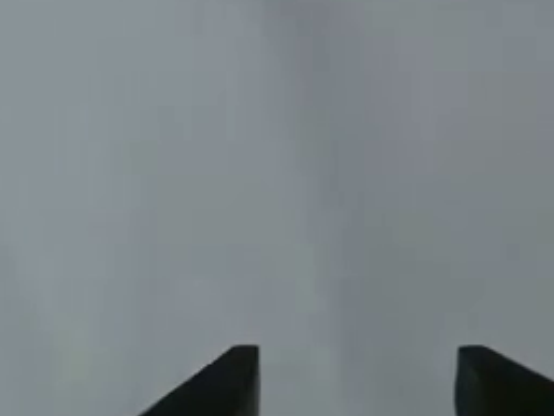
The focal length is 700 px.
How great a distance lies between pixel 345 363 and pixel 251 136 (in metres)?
0.049

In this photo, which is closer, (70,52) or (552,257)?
(552,257)

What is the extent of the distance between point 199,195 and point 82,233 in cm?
2.6

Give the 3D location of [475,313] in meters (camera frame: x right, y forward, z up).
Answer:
(0.038, 0.133, -0.021)

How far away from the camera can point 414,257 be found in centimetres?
13.6

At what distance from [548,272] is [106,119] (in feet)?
0.313

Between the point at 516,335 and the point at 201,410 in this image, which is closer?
the point at 201,410

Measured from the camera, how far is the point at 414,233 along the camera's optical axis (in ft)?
0.447

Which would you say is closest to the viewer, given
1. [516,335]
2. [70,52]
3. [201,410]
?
[201,410]

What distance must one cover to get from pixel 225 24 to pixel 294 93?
0.022 m

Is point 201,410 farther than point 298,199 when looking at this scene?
No

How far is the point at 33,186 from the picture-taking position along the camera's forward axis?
0.152 meters

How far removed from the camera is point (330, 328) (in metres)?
0.136

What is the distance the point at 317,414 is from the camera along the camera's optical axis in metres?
0.135

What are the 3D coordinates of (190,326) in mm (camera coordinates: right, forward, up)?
(-17, 139, -24)

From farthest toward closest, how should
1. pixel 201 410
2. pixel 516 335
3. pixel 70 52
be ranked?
pixel 70 52 > pixel 516 335 > pixel 201 410

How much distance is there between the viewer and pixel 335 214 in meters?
0.139

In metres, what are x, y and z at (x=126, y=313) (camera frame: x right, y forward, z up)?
(-0.031, 0.142, -0.022)

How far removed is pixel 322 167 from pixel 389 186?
1.4 centimetres

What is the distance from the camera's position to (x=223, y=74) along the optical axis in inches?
5.80

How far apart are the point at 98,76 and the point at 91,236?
0.034 metres

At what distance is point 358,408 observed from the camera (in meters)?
0.134

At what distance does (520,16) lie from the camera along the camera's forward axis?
139 mm
